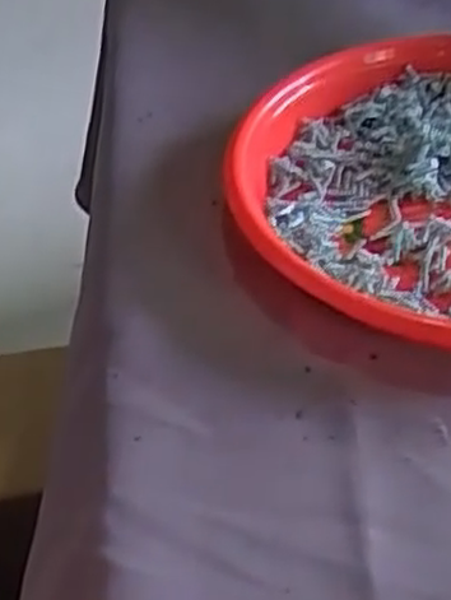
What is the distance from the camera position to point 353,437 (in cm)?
35.7

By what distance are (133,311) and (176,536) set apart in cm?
11.9

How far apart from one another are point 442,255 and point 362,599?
177 mm

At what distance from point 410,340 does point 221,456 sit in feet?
0.31

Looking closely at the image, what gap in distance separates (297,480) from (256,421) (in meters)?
0.04

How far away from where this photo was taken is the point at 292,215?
444mm

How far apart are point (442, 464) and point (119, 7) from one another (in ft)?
1.22

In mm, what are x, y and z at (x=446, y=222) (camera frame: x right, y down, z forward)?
(102, -35, 435)

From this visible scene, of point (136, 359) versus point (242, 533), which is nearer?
point (242, 533)

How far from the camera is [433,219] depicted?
1.437 ft

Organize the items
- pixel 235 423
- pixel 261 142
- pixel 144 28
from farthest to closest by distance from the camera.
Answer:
pixel 144 28 → pixel 261 142 → pixel 235 423

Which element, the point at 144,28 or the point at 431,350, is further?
the point at 144,28

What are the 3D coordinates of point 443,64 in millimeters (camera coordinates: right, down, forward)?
(118, -125, 518)

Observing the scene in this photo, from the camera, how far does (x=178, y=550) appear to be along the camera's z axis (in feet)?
1.05

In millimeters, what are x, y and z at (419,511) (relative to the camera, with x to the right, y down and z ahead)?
(70, 76, 327)

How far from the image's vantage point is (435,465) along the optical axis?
1.121 feet

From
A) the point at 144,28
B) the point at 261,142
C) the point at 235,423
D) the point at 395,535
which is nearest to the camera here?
the point at 395,535

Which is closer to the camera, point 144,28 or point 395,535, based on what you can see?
point 395,535

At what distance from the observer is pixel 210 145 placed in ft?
1.64

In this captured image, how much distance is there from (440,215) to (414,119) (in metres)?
0.07

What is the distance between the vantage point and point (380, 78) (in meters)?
0.52

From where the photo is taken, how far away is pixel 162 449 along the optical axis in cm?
35.7

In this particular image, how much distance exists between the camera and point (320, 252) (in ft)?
1.38
